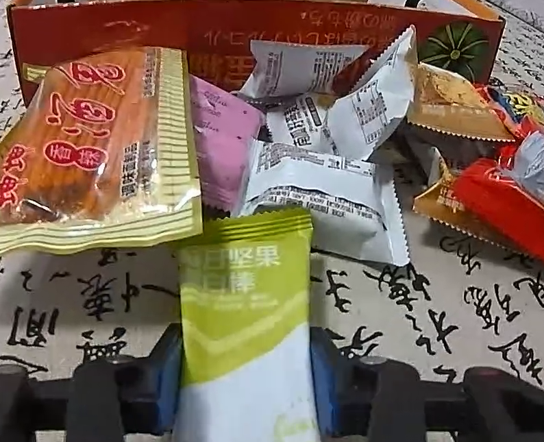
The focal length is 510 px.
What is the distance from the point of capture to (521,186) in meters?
0.205

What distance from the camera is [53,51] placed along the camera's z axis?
0.895ft

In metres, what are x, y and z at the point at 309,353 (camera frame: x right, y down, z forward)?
(0.010, 0.037, 0.138)

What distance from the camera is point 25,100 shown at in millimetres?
291

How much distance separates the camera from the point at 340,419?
9.9 cm

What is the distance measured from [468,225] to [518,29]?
499mm

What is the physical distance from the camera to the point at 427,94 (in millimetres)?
254

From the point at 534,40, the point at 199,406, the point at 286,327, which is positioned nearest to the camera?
the point at 199,406

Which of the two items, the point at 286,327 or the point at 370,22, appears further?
the point at 370,22

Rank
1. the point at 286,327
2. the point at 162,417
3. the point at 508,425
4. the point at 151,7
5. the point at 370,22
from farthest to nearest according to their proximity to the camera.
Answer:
the point at 370,22 > the point at 151,7 > the point at 286,327 > the point at 162,417 > the point at 508,425

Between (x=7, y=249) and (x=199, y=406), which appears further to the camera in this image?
(x=7, y=249)

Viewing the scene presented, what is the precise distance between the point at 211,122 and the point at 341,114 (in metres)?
0.064

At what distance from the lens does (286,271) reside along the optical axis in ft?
0.541

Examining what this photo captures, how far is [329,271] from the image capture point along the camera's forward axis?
0.682 ft

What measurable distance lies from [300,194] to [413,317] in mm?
66

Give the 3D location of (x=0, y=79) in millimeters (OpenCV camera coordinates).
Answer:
(-202, -106, 334)

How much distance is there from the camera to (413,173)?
27.1cm

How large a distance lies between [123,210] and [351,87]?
16.7cm

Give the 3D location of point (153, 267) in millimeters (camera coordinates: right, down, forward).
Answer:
(-47, 19, 200)

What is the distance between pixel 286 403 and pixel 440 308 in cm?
9.6

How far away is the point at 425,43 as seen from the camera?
31.3cm

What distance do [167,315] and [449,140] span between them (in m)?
0.165

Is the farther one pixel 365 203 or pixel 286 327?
pixel 365 203
